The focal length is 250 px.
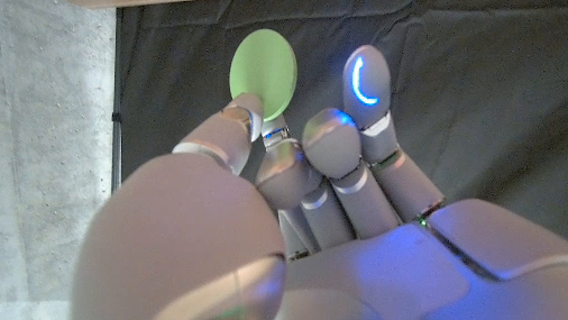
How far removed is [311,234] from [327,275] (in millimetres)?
34

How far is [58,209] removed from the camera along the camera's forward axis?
0.724 m

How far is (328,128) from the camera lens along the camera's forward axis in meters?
0.075

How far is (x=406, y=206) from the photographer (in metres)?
0.089

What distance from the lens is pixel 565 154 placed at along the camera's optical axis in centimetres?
38.3

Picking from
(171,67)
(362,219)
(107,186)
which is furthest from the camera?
(107,186)

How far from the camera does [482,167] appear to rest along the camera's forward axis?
430 mm

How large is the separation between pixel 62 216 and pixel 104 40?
459 mm

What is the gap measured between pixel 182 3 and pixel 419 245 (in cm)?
74.2

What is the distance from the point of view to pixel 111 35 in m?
0.783

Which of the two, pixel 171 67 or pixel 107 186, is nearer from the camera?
pixel 171 67

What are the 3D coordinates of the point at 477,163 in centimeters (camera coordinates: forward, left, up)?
(43.2, -36.0, -0.6)

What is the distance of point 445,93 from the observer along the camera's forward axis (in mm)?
449

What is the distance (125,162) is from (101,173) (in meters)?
0.091

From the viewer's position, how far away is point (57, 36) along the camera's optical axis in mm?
696

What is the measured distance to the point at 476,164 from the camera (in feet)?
1.420

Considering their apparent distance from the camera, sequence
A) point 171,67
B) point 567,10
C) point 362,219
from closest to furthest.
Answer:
point 362,219
point 567,10
point 171,67

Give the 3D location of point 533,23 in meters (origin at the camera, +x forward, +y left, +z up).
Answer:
(0.396, -0.415, 0.208)

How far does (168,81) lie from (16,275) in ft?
1.907

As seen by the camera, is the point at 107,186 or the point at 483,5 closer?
the point at 483,5

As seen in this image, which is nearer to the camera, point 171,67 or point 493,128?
point 493,128

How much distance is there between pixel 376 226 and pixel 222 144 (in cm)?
6.1

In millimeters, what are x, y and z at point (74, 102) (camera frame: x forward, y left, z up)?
(730, 549, 135)
